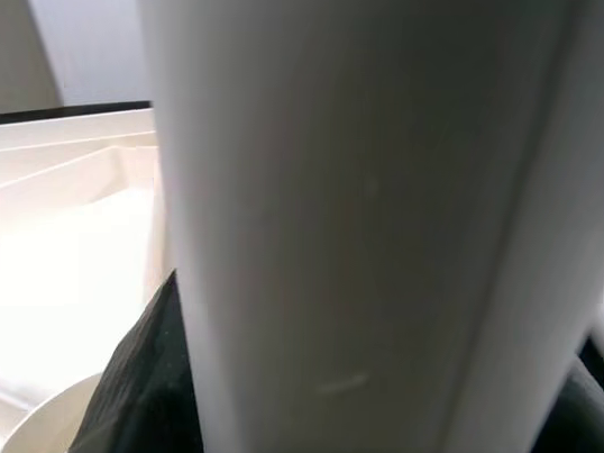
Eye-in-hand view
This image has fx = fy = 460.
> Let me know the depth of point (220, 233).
5.6 centimetres
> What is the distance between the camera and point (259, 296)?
5.6 centimetres
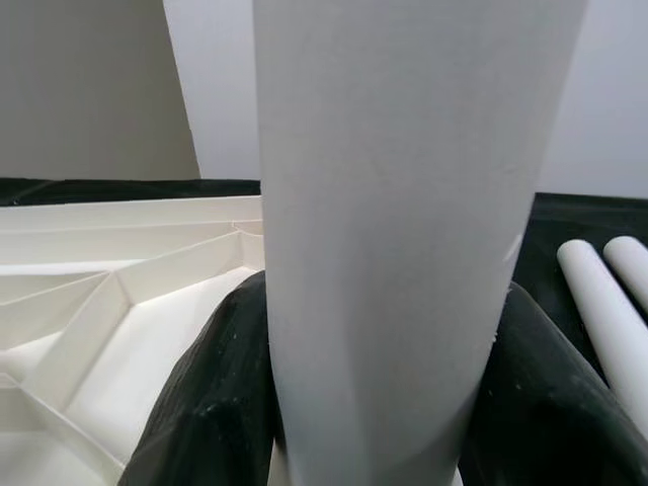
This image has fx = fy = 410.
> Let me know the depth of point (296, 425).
6.5 centimetres
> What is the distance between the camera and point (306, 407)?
6.3 centimetres
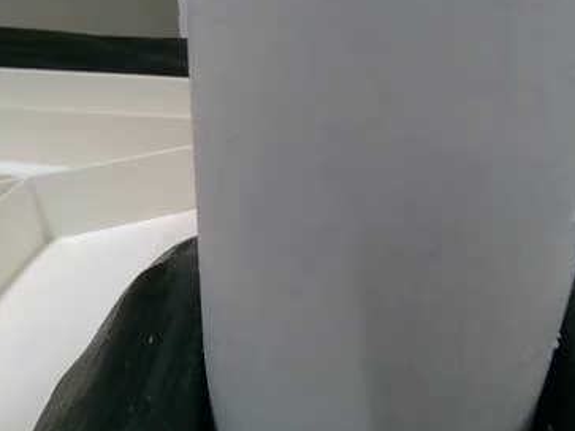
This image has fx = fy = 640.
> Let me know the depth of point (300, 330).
5.7 centimetres
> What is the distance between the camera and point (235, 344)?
6.1 centimetres
